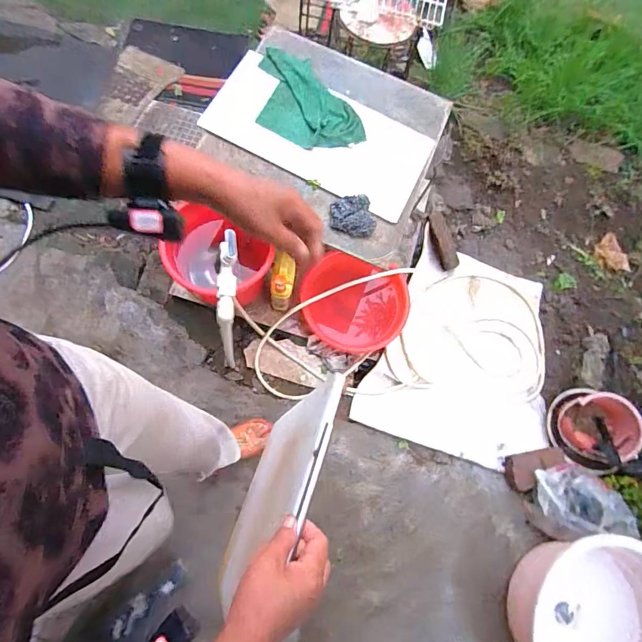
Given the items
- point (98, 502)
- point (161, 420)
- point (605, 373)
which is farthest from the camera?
point (605, 373)

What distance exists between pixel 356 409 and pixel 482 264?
33.62 inches

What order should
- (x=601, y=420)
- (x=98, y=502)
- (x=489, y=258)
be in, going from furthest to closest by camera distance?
(x=489, y=258), (x=601, y=420), (x=98, y=502)

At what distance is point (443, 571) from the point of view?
1205 millimetres

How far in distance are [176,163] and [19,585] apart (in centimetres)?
33.4

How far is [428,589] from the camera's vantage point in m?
1.184

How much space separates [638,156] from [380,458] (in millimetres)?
1735

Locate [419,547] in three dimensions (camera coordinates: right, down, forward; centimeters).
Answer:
(30.6, 70.7, 122.4)

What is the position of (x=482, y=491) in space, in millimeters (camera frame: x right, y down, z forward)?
(524, 555, 1284)

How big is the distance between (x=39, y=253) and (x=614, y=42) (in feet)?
8.081

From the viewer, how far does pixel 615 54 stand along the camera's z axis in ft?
5.559

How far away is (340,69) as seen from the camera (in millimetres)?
1140

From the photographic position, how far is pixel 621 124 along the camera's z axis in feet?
5.680

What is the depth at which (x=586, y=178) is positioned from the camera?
1.709 meters

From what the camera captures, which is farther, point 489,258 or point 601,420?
point 489,258

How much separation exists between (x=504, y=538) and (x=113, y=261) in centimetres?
162.5

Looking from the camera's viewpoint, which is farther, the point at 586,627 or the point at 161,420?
the point at 586,627

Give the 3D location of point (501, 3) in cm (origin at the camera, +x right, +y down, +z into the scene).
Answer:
(83.6, -147.4, 183.7)

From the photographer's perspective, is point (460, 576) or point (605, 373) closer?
point (460, 576)

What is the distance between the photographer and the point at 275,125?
105.6 cm

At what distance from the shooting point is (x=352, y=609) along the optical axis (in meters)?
1.137

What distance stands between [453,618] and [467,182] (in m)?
1.606

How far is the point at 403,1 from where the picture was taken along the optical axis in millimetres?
1375
